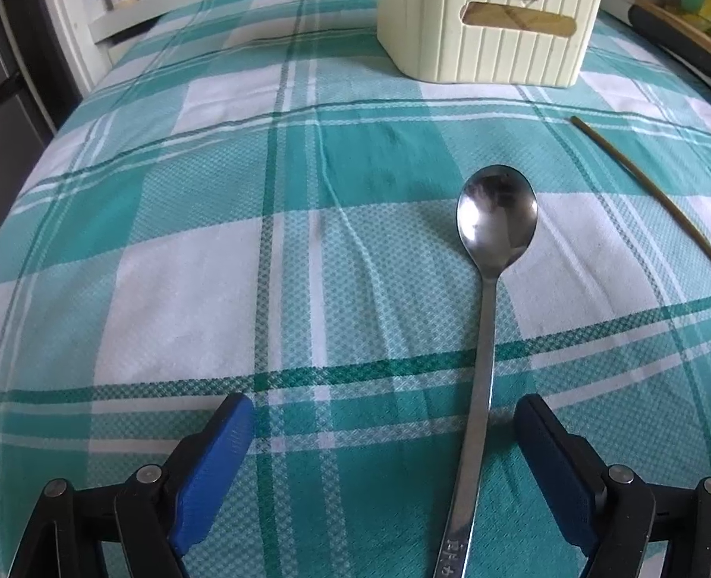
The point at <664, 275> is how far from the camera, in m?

0.138 metres

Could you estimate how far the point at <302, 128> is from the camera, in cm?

20.6 centimetres

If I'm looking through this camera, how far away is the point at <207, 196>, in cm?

18.0 centimetres

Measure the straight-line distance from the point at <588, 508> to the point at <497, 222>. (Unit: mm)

115 millimetres

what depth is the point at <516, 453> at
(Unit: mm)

105 millimetres

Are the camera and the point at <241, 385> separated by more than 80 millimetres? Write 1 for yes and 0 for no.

1

